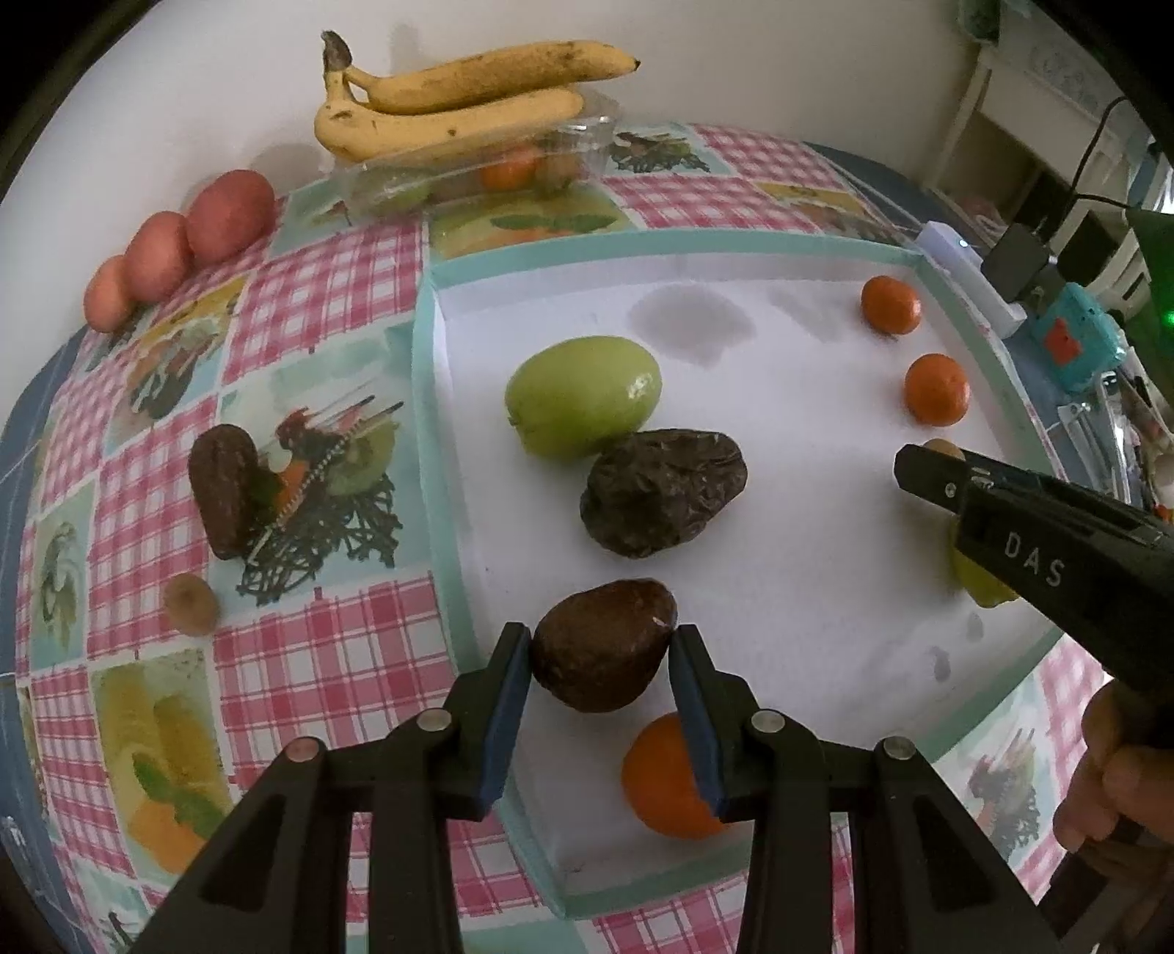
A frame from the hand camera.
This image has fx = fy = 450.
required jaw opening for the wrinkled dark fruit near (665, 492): 3.4 cm
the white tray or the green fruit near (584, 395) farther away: The white tray
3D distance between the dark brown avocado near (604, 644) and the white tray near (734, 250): 18.7 cm
